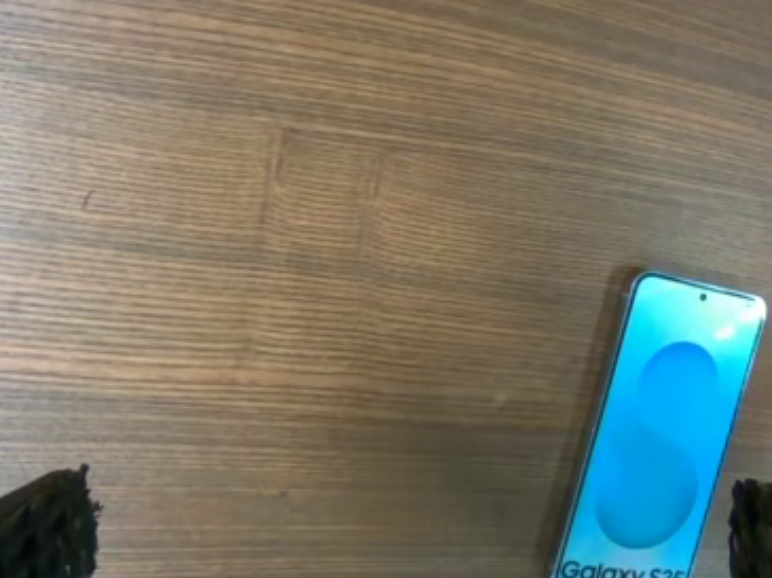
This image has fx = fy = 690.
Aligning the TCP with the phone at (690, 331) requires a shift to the right.
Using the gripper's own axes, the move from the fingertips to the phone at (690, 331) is 0.114 m right, 0.081 m down and 0.183 m forward.
